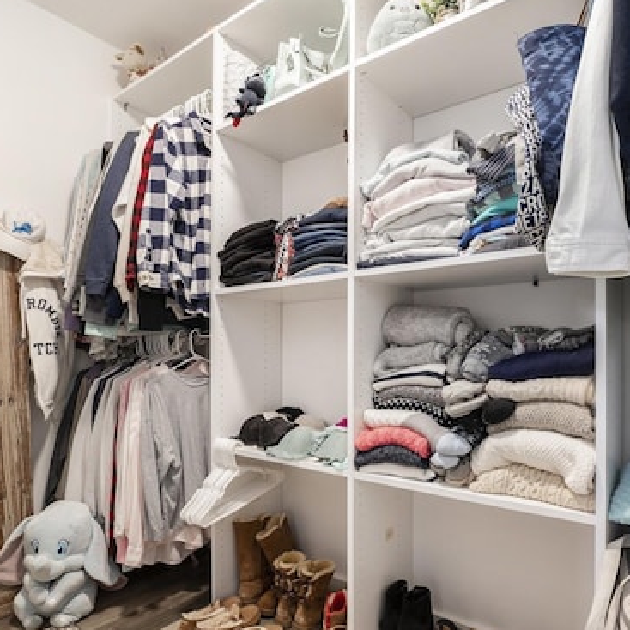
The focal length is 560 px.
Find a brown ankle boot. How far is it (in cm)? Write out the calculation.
Position in the image: (270, 553)
Opposite edges: (266, 617), (278, 514)
Size in pixels = sqrt((278 - 266)^2 + (617 - 514)^2) = 104 px
True size: about 35.3 cm
Depth = focal length * true size / size in pixels = 560 * 35.3 / 104 = 190.1 cm
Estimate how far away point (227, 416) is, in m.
1.904
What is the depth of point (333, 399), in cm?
194.4
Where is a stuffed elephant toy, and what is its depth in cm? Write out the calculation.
Position in the image: (57, 565)
Opposite edges: (26, 629), (84, 505)
Size in pixels = sqrt((84 - 26)^2 + (629 - 505)^2) = 137 px
True size: about 44.4 cm
Depth = focal length * true size / size in pixels = 560 * 44.4 / 137 = 181.5 cm
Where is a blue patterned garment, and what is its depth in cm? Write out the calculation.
Position in the image: (179, 215)
Opposite edges: (181, 306), (182, 117)
Size in pixels = sqrt((182 - 181)^2 + (306 - 117)^2) = 189 px
True size: about 62.3 cm
Depth = focal length * true size / size in pixels = 560 * 62.3 / 189 = 184.6 cm
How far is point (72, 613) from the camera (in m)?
1.820
